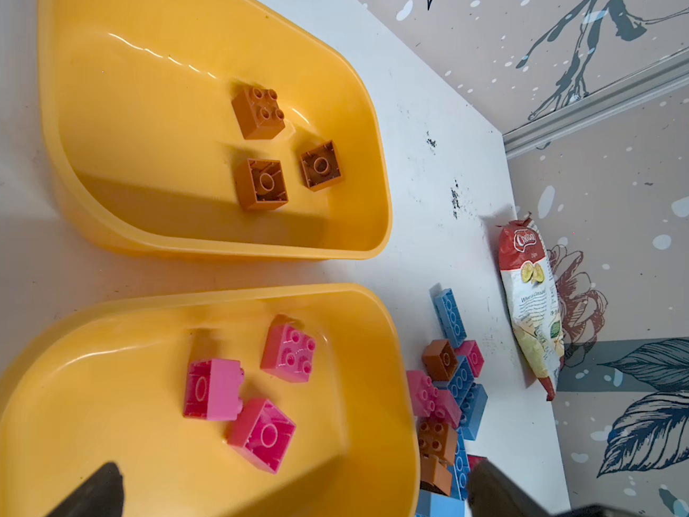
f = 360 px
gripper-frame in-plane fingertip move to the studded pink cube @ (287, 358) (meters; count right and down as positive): (-0.004, 0.076)
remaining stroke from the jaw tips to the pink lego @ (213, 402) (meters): 0.085
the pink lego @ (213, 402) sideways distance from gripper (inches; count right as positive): -1.8
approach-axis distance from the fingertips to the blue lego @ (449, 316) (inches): 12.1
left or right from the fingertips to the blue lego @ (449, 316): right
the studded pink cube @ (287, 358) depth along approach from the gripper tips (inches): 5.5
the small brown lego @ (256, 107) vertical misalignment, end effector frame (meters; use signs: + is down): -0.072
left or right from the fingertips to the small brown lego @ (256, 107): left
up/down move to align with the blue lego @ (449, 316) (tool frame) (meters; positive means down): 0.152
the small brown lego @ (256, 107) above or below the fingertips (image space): above
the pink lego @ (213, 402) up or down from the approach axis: down
